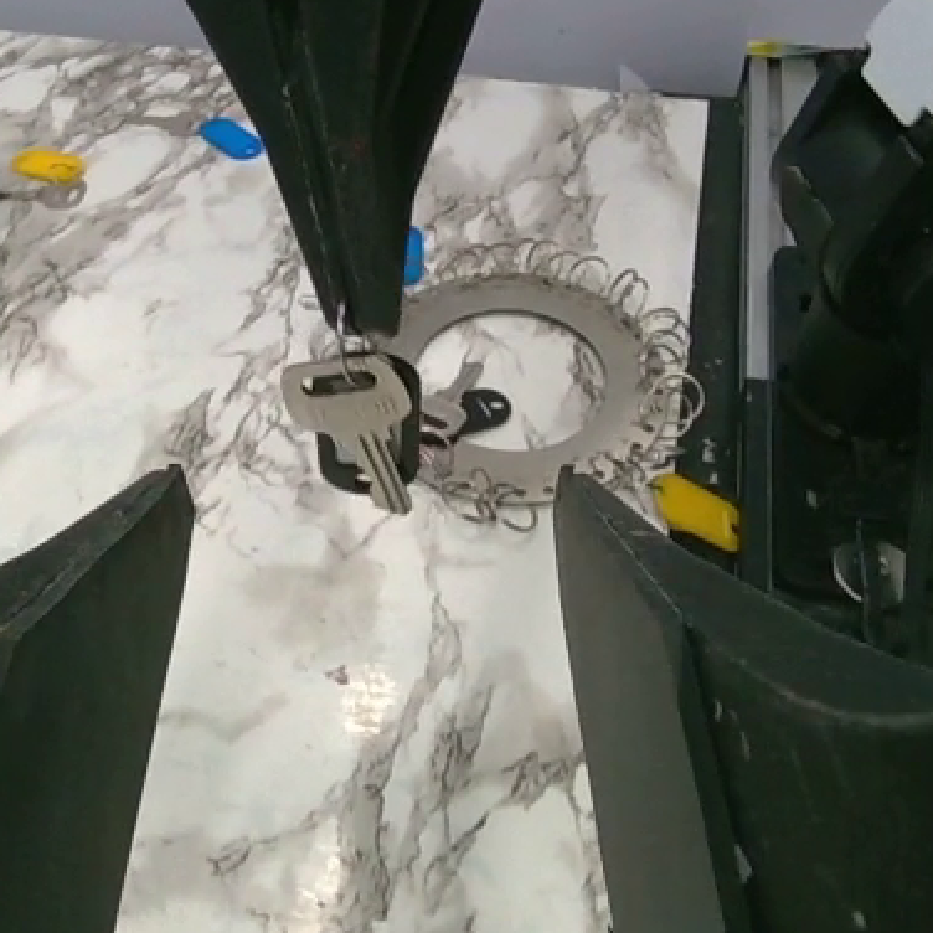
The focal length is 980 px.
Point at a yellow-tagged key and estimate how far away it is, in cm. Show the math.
Location: (693, 512)
Edge pixels: (656, 494), (739, 528)
Apparent size = √((739 − 656)² + (528 − 494)²) = 90 px
Actual size ≈ 3.8 cm
Depth = focal length × actual size / apparent size = 980 × 3.8 / 90 = 41.4 cm
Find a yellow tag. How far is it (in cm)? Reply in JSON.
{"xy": [60, 167], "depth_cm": 56.1}
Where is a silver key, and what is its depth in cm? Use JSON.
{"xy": [323, 400], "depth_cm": 19.3}
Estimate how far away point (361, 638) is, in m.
0.354
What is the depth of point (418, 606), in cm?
36.3
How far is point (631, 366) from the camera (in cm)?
44.0
